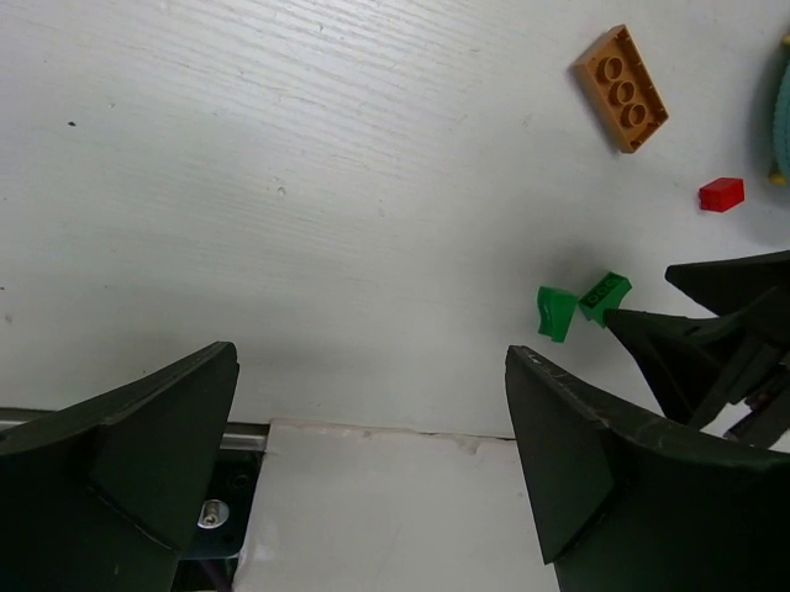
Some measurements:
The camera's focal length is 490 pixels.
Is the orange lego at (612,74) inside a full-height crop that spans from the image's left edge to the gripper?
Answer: no
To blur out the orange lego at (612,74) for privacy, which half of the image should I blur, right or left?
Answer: right
